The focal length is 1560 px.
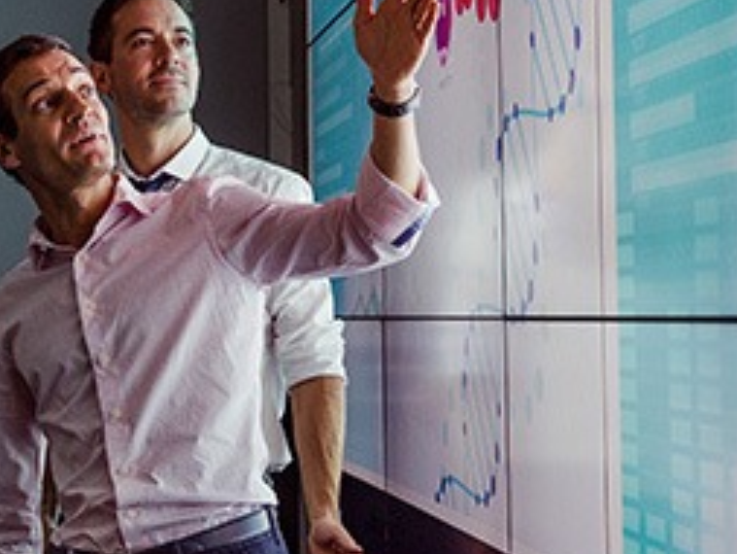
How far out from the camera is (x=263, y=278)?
2016 millimetres

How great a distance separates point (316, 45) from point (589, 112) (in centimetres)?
200

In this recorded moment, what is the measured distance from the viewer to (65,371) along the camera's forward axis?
80.2 inches

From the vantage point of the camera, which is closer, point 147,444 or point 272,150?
point 147,444

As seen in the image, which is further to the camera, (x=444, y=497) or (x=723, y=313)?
(x=444, y=497)

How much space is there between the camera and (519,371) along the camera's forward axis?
232 centimetres

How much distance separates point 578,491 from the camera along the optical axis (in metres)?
2.08

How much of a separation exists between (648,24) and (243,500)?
0.75 metres

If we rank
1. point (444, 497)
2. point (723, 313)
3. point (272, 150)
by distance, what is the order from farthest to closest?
point (272, 150) > point (444, 497) > point (723, 313)

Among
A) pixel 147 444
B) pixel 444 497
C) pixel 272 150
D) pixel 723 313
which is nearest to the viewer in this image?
pixel 723 313

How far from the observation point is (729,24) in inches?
64.6

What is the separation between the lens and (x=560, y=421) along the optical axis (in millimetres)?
2151

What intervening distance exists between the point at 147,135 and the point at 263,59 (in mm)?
1718

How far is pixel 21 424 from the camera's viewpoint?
217cm

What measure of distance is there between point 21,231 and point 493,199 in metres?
2.18

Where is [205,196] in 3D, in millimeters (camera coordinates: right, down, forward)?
(-214, -105, 2048)

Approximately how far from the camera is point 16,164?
2173 millimetres

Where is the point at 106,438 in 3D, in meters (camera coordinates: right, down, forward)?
(-0.34, 0.21, 1.98)

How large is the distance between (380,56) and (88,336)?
1.88 ft

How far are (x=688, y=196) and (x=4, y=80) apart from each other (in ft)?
3.10

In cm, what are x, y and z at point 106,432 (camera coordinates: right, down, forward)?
(-34, 20, 198)

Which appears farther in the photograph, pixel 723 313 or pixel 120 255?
pixel 120 255

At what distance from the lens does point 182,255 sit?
202 cm
